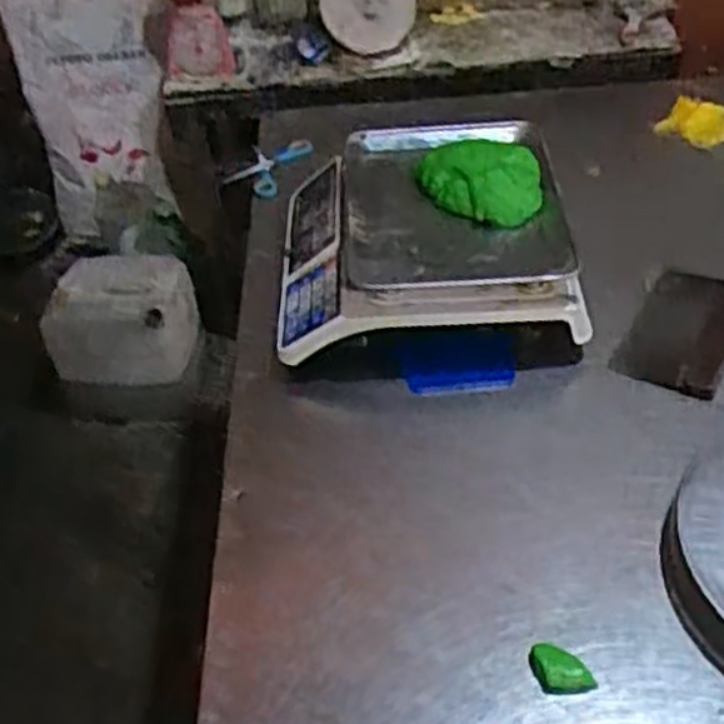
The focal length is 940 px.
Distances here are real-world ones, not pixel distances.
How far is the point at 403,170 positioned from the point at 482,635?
576 millimetres

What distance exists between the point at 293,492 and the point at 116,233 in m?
1.630

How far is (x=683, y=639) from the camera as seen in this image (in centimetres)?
74.6

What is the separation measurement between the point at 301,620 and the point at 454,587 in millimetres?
135

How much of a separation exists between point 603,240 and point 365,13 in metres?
0.842

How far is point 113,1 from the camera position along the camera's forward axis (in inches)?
96.48

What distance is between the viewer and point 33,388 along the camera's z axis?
2.172m

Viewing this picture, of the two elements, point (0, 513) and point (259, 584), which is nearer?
point (259, 584)

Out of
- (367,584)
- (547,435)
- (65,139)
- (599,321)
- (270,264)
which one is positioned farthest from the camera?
(65,139)

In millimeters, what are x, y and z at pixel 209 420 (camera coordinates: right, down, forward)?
(-323, 126, 1992)

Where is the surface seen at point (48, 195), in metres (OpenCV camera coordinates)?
(-0.847, -0.447, 2.587)

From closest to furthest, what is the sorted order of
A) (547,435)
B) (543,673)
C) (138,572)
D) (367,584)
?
1. (543,673)
2. (367,584)
3. (547,435)
4. (138,572)

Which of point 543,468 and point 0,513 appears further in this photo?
point 0,513

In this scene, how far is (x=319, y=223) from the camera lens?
115.2 cm

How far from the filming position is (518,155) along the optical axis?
42.55 inches

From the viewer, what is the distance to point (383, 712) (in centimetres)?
71.6

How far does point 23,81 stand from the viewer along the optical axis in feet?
8.380

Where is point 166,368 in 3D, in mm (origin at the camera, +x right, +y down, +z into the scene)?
(-413, 15, 2001)

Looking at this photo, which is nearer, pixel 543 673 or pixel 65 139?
pixel 543 673

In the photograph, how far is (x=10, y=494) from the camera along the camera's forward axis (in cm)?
201.8

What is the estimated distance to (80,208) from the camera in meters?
2.529

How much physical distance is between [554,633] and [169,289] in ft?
4.896

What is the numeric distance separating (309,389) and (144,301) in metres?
1.076
